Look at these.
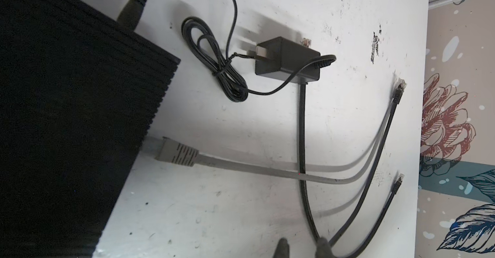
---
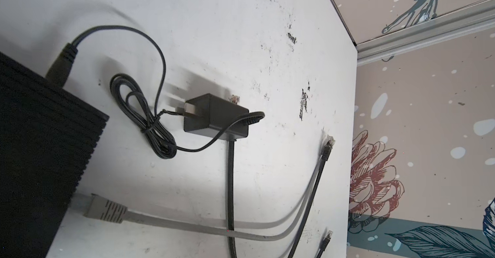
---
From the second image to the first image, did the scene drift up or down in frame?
Up
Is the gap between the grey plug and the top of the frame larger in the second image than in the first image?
Yes
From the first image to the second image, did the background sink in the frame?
Yes
